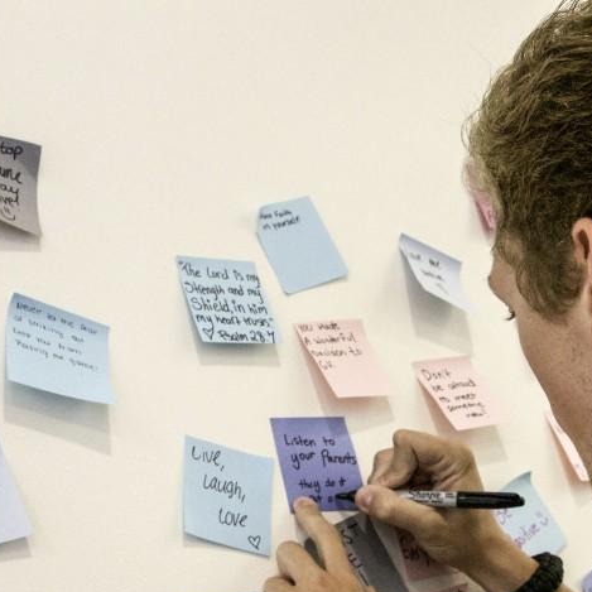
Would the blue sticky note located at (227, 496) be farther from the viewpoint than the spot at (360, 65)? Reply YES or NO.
NO
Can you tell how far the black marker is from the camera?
101.5 cm
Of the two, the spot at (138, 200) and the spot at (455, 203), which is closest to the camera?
the spot at (138, 200)
